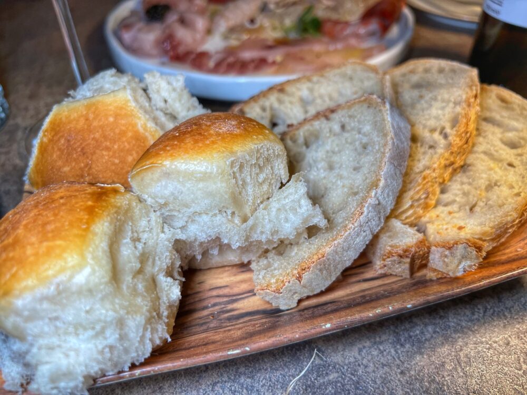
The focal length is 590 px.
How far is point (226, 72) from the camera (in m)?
0.356
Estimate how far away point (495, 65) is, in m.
0.343
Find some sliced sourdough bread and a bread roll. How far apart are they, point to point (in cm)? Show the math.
Sliced sourdough bread: at (429, 150), depth ~ 26.3 cm
Bread roll: at (224, 188), depth ~ 22.1 cm
Gap in the image plane ~ 9.1 cm
Depth gap = 26.3 - 22.1 = 4.2 cm
Distance = sqrt(gap in the image plane**2 + depth gap**2) = sqrt(9.1**2 + 4.2**2) = 10.0 cm
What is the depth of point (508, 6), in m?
0.308
